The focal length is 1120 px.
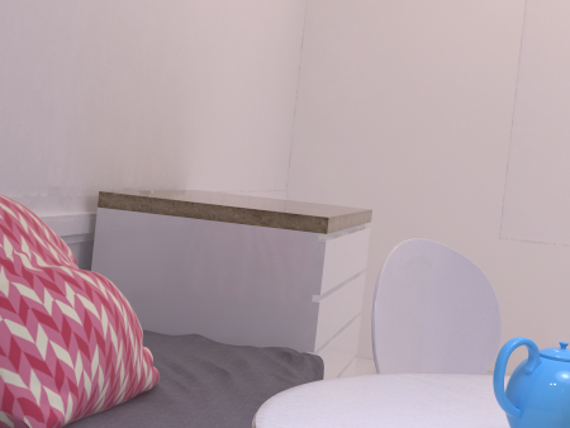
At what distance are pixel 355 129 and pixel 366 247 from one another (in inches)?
83.2

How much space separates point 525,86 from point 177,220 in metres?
3.36

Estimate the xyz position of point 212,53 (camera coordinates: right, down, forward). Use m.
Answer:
(-0.28, -0.61, 4.30)

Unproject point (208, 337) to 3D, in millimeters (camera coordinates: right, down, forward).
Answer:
(-210, 339, 3091)

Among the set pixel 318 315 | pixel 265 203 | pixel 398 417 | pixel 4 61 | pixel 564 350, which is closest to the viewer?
pixel 564 350

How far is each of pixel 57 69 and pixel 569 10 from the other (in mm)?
3768

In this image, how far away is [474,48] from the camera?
5.89 metres

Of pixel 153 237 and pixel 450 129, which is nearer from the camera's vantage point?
pixel 153 237

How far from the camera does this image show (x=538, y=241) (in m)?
5.98

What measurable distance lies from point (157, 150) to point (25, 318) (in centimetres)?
196

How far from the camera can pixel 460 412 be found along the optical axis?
67.0 inches

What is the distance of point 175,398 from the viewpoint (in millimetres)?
2228

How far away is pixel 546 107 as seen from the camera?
5958 mm

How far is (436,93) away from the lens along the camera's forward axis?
593 cm

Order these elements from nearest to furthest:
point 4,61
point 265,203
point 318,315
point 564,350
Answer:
point 564,350
point 4,61
point 318,315
point 265,203

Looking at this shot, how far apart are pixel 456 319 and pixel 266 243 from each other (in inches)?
28.3

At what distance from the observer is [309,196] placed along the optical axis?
6072 millimetres

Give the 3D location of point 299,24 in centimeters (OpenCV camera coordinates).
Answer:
(8, -100, 594)

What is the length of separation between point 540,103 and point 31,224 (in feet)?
14.3

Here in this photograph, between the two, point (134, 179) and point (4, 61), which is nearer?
point (4, 61)

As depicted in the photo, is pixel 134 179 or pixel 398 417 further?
pixel 134 179

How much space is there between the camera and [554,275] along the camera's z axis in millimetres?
5838

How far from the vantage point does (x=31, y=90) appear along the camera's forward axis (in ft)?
8.94
